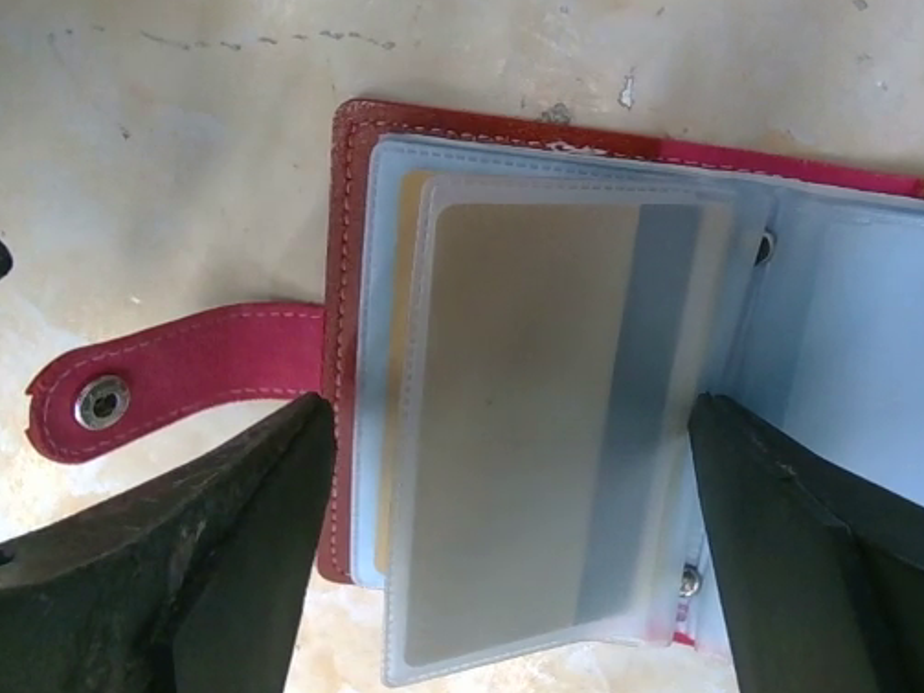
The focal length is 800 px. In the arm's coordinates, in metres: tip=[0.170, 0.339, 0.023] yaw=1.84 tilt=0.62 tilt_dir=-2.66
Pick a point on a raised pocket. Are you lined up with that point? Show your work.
Raised pocket: at (428, 633)
Where the gripper would land, going straight down: (515, 407)
Offset right in the image: about -0.014 m
Offset up in the image: about -0.041 m
Image right, in the arm's axes = (cos(yaw), sin(yaw)) = (cos(1.84), sin(1.84)) = (-0.266, 0.964)
Image up, in the arm's axes = (-sin(yaw), cos(yaw)) = (-0.964, -0.266)
Move = offset right * image right + offset up * image up = -0.014 * (-0.266, 0.964) + (-0.041) * (-0.964, -0.266) = (0.043, -0.003) m
Goal = tip + move = (0.170, 0.339) + (0.043, -0.003) = (0.213, 0.336) m
Distance to move = sqrt(0.043^2 + (-0.003)^2) = 0.043 m
Lined up (within 0.02 m)? 0.043 >= 0.02, so no
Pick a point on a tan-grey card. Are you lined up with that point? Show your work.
Tan-grey card: at (548, 329)
Where the gripper would land, going straight down: (515, 407)
Offset right in the image: about 0.007 m
Offset up in the image: about 0.017 m
Image right, in the arm's axes = (cos(yaw), sin(yaw)) = (cos(1.84), sin(1.84)) = (-0.266, 0.964)
Image up, in the arm's axes = (-sin(yaw), cos(yaw)) = (-0.964, -0.266)
Move = offset right * image right + offset up * image up = 0.007 * (-0.266, 0.964) + 0.017 * (-0.964, -0.266) = (-0.018, 0.002) m
Goal = tip + move = (0.170, 0.339) + (-0.018, 0.002) = (0.152, 0.341) m
Distance to move = sqrt((-0.018)^2 + 0.002^2) = 0.018 m
Lined up (within 0.02 m)? 0.018 < 0.02, so yes
